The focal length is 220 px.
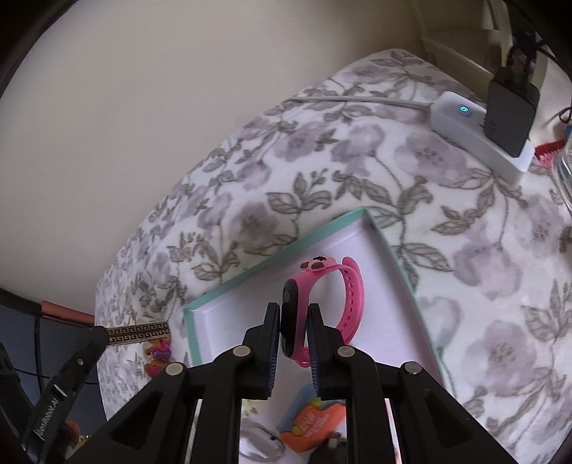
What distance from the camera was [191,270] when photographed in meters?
0.30

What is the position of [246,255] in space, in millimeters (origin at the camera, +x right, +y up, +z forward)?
(-50, -4, 249)

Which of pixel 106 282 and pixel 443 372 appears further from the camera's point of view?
pixel 106 282

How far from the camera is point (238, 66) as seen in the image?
25.0cm

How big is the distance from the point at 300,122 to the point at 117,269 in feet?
2.11

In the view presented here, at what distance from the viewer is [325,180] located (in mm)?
223

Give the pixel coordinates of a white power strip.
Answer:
[479, 143]

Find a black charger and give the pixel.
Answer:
[509, 104]

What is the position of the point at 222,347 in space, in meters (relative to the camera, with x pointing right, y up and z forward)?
(-0.077, -0.111, 0.228)

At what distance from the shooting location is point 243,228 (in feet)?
0.86

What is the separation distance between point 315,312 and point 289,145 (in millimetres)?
233

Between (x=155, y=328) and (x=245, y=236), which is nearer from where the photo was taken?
(x=155, y=328)

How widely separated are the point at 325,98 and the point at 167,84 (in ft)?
0.85

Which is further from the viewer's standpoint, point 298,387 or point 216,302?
point 216,302

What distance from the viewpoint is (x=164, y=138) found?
1.064ft

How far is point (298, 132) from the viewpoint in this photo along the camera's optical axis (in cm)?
26.4

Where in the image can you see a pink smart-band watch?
[322, 286]

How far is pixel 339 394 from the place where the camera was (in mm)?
65

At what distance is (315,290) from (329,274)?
0.02m

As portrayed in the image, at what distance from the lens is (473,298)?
0.404ft
